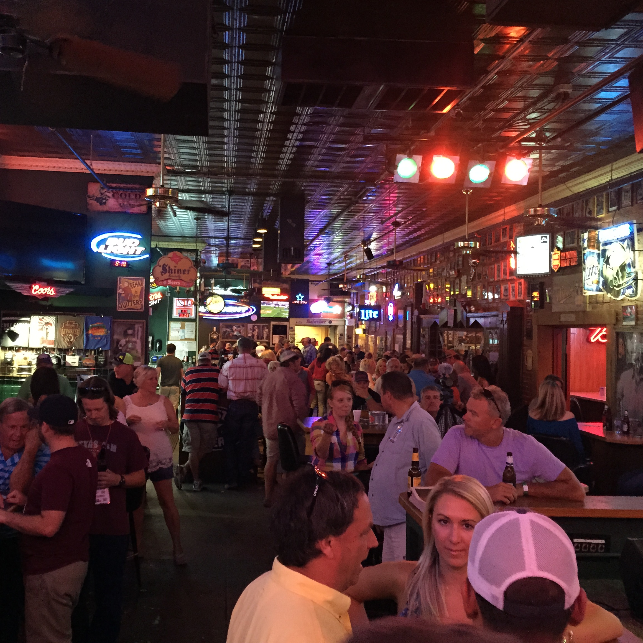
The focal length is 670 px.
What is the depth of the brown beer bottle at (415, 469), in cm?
440.6
